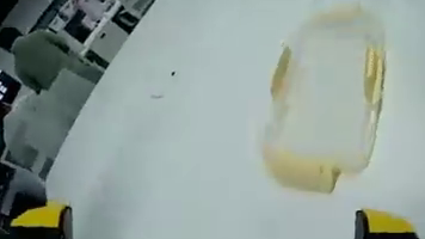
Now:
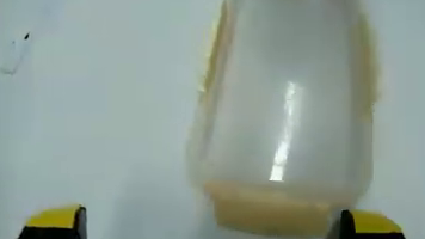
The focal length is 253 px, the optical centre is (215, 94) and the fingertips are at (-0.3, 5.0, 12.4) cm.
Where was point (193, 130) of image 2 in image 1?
[266, 125]
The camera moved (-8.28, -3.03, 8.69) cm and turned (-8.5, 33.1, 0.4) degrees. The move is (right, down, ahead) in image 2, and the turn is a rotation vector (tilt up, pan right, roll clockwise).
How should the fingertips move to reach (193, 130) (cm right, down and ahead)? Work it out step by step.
Same point in image 1: (266, 125)
Lens distortion: small
Corrected for the turn = (266, 125) rotated by (8.5, -33.1, -0.4) degrees = (114, 87)
Disparity in x = 114 - 193 = -79 px
Pixels from centre = 114 - 215 = -101 px
Depth = (focal length * move right - pixels from centre * move ahead) / disparity = (253 * (-8.28) - (-101) * 8.69) / (-79) = (-2094.84 - (-877.69)) / (-79) = -1217.15 / (-79) = 15.4 cm
Right of the camera = (x - centre x) * depth / focal length = (193 - 215) * 15.4 / 253 = -1.3 cm
Down from the camera = (y - centre y) * depth / focal length = (130 - 94) * 15.4 / 253 = 2.2 cm
Offset = (right, down, depth) - fingertips = (-1.3, 2.2, 15.4) - (-0.3, 5.0, 12.4) = (-1.0, -2.8, 3.0) cm
If I closed now, would that point be between the fingertips? no
